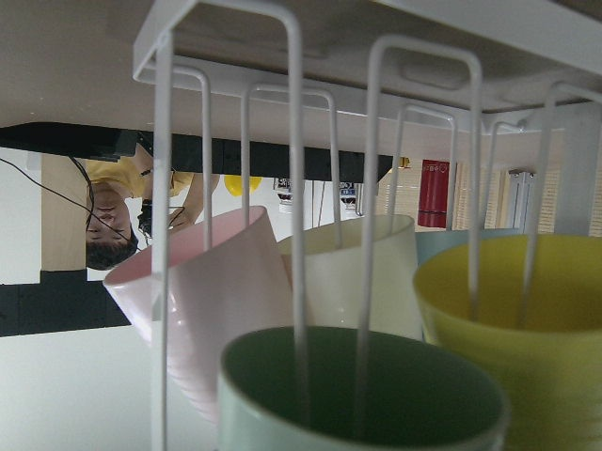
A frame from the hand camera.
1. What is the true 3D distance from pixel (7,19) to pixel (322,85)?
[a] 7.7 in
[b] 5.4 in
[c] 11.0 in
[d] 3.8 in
b
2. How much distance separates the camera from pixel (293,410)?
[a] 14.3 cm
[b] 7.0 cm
a
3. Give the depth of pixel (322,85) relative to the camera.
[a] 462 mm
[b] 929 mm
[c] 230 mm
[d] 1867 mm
c
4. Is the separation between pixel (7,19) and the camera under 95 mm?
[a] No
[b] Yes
a
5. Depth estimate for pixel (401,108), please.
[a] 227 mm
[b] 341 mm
a
